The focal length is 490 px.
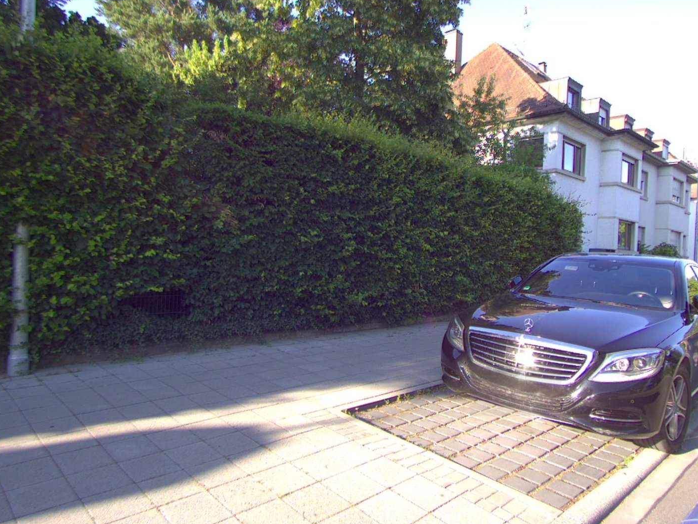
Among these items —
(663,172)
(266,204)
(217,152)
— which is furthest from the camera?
(663,172)

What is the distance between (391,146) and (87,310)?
16.0 feet

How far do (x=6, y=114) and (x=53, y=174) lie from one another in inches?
24.3

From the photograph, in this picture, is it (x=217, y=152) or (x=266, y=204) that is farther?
(x=266, y=204)

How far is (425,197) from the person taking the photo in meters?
8.40

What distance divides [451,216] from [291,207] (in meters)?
3.69

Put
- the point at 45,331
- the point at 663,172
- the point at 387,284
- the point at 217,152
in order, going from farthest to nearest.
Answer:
the point at 663,172 → the point at 387,284 → the point at 217,152 → the point at 45,331

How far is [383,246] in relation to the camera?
7.91m

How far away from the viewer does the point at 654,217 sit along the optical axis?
2964 cm

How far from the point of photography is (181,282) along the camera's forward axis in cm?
574

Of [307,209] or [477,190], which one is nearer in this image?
[307,209]

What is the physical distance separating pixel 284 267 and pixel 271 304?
0.51 metres

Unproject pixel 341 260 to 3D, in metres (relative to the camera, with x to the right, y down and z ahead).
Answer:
(-0.12, -0.02, 7.24)

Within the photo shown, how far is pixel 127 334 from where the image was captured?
530cm

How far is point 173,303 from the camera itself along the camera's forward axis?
6.36m

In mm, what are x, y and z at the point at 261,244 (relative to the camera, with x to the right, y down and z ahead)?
(-1148, -222, 6351)

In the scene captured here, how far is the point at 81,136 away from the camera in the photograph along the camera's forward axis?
468cm

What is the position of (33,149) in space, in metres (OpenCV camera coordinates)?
(-2.99, -1.02, 4.49)

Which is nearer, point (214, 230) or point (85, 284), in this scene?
point (85, 284)

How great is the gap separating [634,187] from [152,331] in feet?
83.4

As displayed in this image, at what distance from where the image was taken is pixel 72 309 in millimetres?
4829

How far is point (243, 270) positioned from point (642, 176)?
25433mm

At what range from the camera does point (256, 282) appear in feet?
21.2
